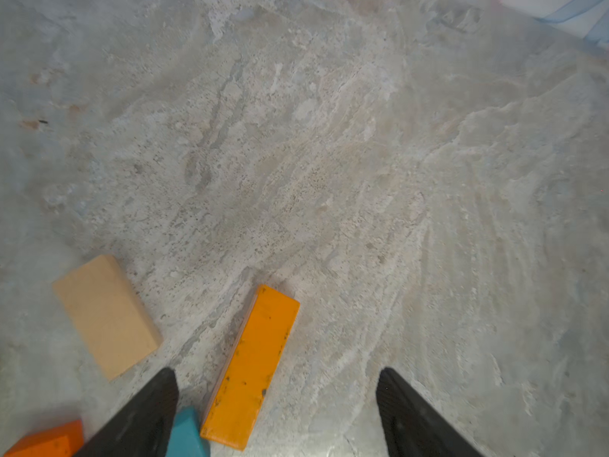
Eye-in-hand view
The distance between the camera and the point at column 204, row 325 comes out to 6.2 inches.
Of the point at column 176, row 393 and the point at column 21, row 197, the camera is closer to the point at column 176, row 393.
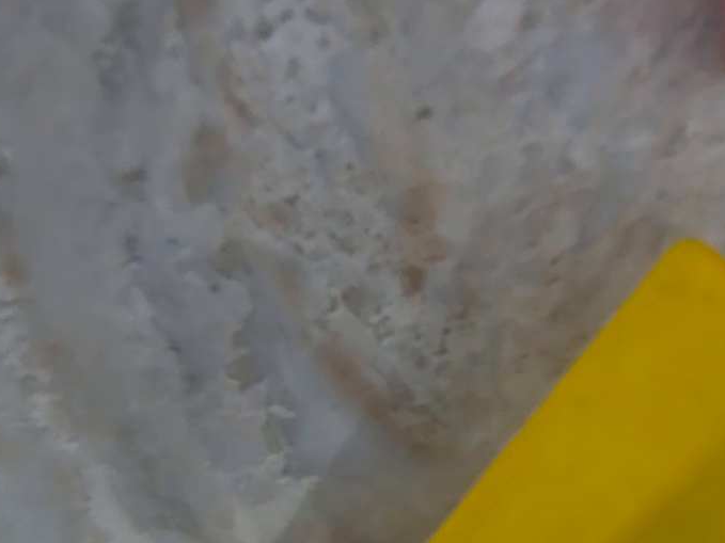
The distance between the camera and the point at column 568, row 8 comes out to 3.0 inches.
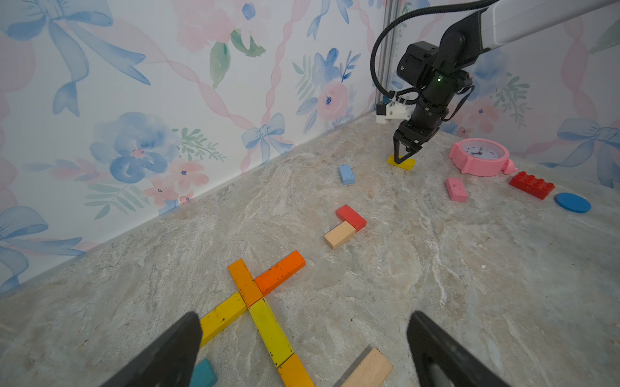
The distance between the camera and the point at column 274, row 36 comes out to 20.9 inches.
